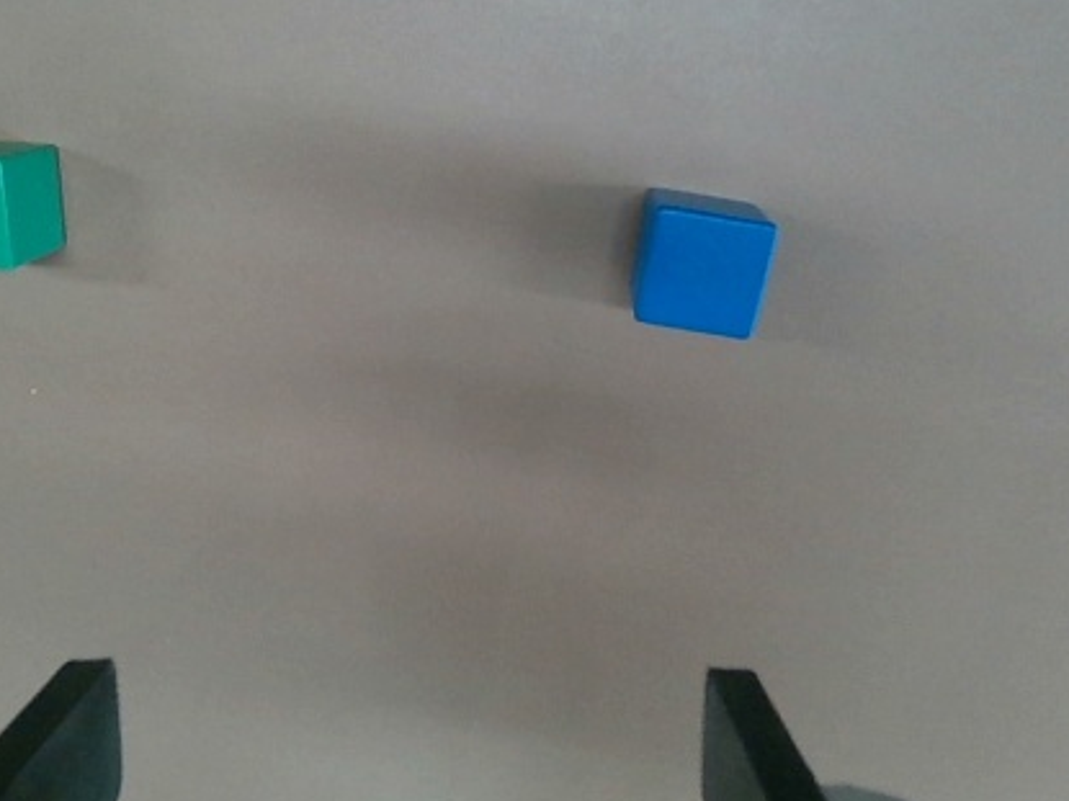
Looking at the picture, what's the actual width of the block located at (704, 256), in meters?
0.054 m
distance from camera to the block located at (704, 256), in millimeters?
401 mm
